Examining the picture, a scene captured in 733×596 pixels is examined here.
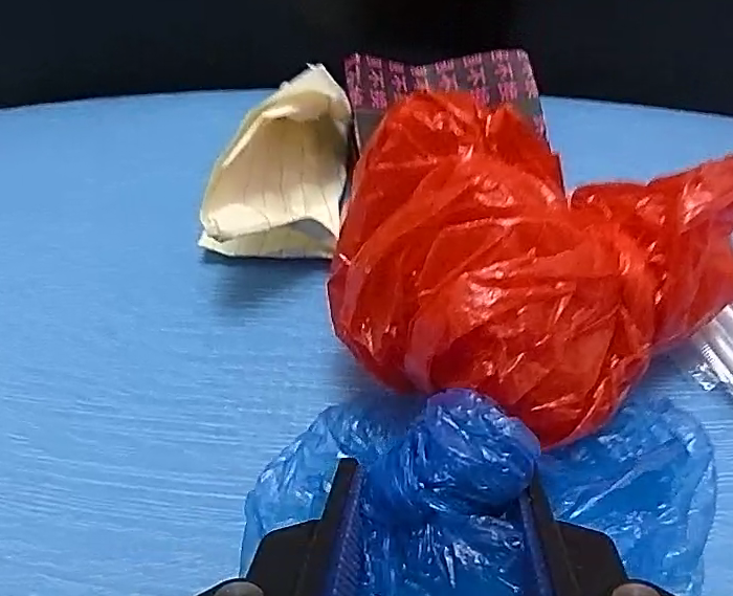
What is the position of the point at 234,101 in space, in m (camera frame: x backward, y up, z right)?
(-0.273, 0.087, -0.060)

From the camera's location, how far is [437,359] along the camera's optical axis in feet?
0.411

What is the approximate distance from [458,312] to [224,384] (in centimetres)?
8.4

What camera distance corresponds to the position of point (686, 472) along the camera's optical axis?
0.426ft

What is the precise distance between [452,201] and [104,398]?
116 millimetres

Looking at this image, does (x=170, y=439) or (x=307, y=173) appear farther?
(x=307, y=173)

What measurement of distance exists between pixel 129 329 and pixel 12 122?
0.532ft

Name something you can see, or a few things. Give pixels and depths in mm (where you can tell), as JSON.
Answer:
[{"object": "crumpled blue plastic bag", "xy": [640, 504], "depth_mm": 125}, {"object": "red plastic bag", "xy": [504, 284], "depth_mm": 124}, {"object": "patterned packet", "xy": [441, 80]}]

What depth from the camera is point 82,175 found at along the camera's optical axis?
244 mm

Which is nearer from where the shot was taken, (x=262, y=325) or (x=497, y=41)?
(x=262, y=325)

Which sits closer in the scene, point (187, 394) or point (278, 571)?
point (278, 571)

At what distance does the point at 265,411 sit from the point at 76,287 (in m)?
0.085

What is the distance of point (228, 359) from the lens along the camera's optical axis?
186 millimetres

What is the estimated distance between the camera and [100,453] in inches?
6.54

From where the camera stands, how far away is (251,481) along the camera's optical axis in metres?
0.161

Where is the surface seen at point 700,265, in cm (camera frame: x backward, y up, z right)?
(-14.9, 0.9, 8.5)

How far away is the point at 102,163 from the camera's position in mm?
248

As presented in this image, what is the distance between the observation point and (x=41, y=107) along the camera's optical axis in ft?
0.927
